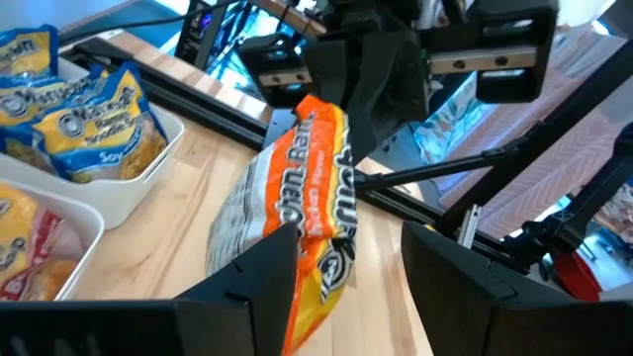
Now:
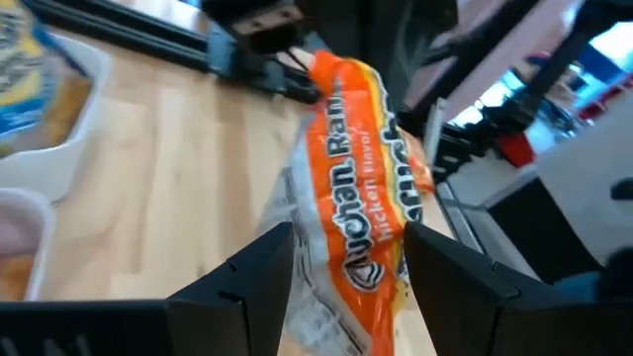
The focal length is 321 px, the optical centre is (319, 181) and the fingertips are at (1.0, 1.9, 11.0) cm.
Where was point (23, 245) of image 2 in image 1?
[77, 250]
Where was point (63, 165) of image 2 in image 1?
[124, 198]
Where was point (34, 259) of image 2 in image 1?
[75, 267]
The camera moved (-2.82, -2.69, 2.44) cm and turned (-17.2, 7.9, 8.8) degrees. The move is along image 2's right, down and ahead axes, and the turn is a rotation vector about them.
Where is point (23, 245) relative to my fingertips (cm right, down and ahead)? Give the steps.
In image 1: (77, 250)
Lens distortion: small
Corrected for the turn = (77, 250) rotated by (17.2, -7.9, -8.8) degrees = (18, 198)
Disparity in y = 198 - 245 = -47 px
Pixels from centre = 198 - 181 = 17 px
Depth = (focal length * move down - pixels from centre * move ahead) / disparity = (321 * (-2.69) - 17 * 2.44) / (-47) = (-863.49 - 41.48) / (-47) = -904.97 / (-47) = 19.3 cm
Right of the camera ≈ -18.1 cm
Down from the camera ≈ 3.9 cm
From the fingertips = (right, down, depth) - fingertips = (-18.1, 3.9, 19.3) - (1.0, 1.9, 11.0) = (-19.1, 2.0, 8.3) cm
Between the fingers? no
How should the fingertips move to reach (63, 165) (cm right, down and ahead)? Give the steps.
In image 1: (124, 198)
Lens distortion: small
Corrected for the turn = (124, 198) rotated by (17.2, -7.9, -8.8) degrees = (51, 135)
Disparity in y = 135 - 165 = -30 px
Pixels from centre = 135 - 181 = -46 px
Depth = (focal length * move down - pixels from centre * move ahead) / disparity = (321 * (-2.69) - (-46) * 2.44) / (-30) = (-863.49 - (-112.24)) / (-30) = -751.25 / (-30) = 25.0 cm
Right of the camera ≈ -20.2 cm
Down from the camera ≈ -1.2 cm
From the fingertips = (right, down, depth) - fingertips = (-20.2, -1.2, 25.0) - (1.0, 1.9, 11.0) = (-21.2, -3.1, 14.0) cm
Between the fingers? no
